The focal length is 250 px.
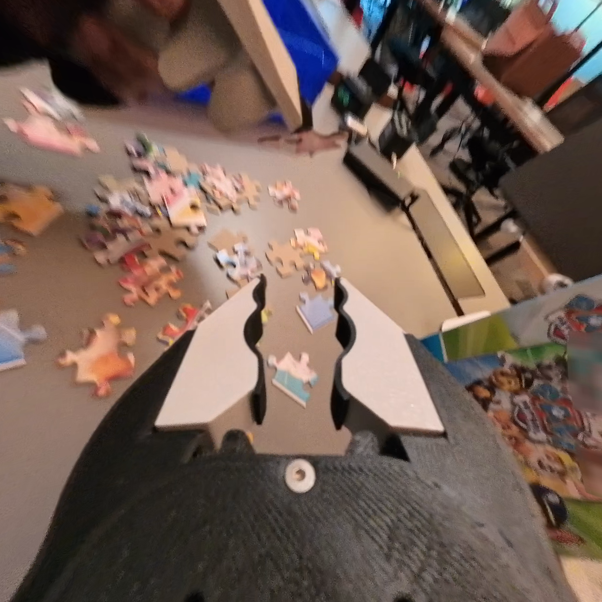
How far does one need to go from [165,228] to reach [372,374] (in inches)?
9.67

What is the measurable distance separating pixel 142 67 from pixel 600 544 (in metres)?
0.427

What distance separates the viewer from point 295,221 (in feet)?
1.080

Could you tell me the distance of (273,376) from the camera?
23.0 centimetres

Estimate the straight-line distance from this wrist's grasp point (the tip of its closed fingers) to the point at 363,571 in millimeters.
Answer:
127

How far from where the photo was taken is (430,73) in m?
2.159

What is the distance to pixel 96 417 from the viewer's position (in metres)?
0.167

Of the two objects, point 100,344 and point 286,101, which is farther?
point 100,344

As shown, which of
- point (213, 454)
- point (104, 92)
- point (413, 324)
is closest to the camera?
point (213, 454)

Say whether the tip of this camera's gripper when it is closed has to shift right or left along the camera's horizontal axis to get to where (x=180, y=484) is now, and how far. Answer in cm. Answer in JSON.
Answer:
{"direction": "left", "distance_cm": 2.3}

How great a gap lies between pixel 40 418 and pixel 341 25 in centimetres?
105.8

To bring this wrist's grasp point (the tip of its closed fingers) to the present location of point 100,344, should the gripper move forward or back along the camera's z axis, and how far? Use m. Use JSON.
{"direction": "forward", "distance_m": 0.032}

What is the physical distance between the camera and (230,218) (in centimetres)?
28.7

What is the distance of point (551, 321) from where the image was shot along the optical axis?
0.661 feet

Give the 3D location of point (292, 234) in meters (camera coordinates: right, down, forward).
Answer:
(-0.011, -0.084, 0.318)

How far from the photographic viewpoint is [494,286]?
1.591 feet

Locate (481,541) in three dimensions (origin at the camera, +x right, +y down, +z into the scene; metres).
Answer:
(0.030, 0.040, 0.042)

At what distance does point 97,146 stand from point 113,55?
0.151 m

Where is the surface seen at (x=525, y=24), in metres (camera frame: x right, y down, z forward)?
(1.218, -1.503, 1.373)

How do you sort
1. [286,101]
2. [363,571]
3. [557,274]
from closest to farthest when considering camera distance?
1. [363,571]
2. [286,101]
3. [557,274]

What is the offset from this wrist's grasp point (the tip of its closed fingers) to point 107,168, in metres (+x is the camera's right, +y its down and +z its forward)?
(-0.191, -0.116, 0.096)

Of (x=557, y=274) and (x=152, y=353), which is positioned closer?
(x=152, y=353)

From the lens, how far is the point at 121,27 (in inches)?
5.30

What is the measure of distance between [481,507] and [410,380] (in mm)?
31

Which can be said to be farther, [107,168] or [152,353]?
[107,168]

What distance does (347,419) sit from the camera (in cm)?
7.4

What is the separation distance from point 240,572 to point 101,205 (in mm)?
287
